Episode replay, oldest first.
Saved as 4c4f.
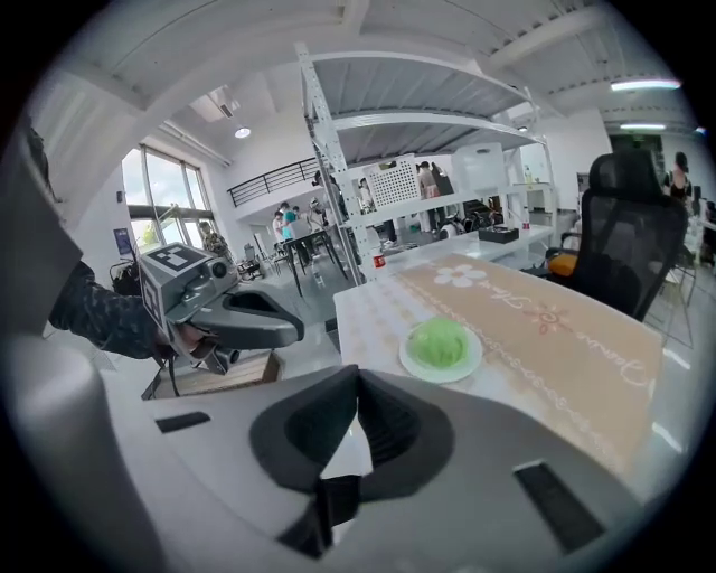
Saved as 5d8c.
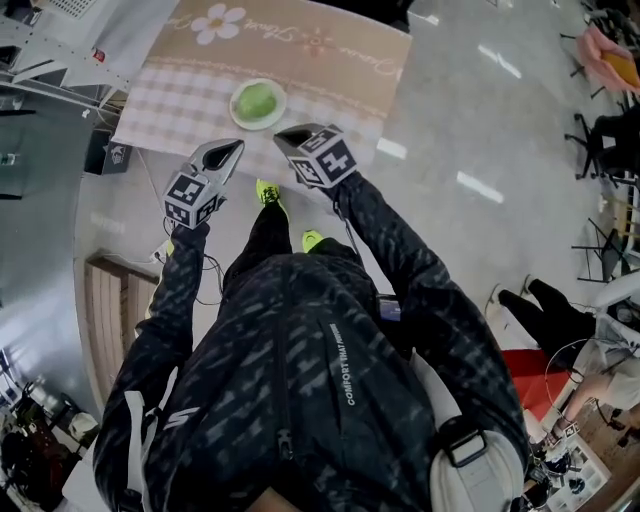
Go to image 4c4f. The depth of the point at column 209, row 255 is 158 mm.
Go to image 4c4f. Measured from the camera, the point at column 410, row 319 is 414 mm away.
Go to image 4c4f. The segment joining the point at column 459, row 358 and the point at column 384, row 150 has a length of 1298 mm.
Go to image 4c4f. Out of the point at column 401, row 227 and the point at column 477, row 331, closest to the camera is the point at column 477, row 331.
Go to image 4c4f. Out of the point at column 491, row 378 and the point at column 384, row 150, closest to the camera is the point at column 491, row 378.
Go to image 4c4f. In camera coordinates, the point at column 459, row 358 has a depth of 244 mm.
